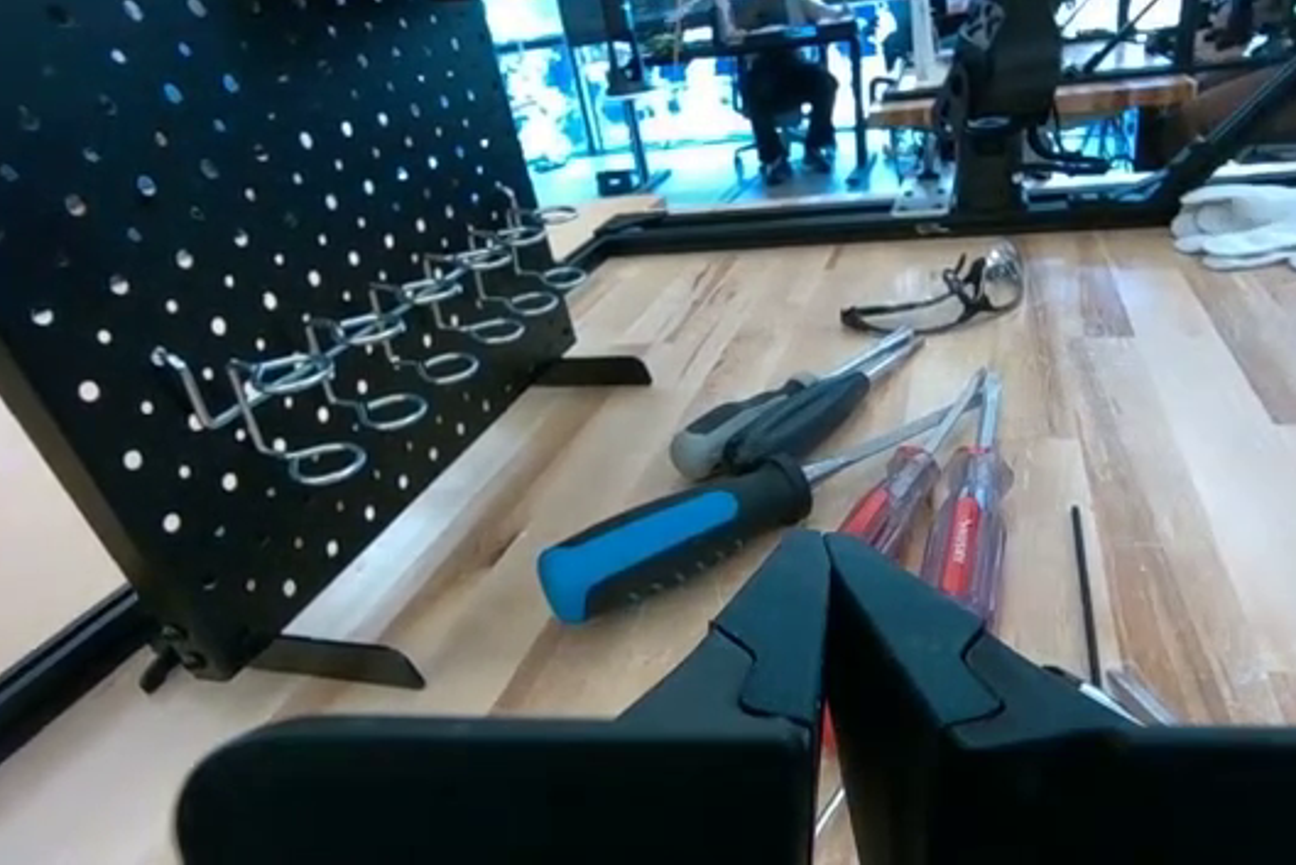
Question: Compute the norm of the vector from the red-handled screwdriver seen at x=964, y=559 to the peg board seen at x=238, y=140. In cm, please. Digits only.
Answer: 32.5

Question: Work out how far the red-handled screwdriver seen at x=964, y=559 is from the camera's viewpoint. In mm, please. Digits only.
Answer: 323

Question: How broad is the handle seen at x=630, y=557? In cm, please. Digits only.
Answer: 3.5

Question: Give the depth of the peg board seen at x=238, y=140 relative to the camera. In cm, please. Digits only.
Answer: 29.8

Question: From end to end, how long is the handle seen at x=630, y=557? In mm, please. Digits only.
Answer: 127

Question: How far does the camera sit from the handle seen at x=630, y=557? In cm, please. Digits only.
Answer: 32.7

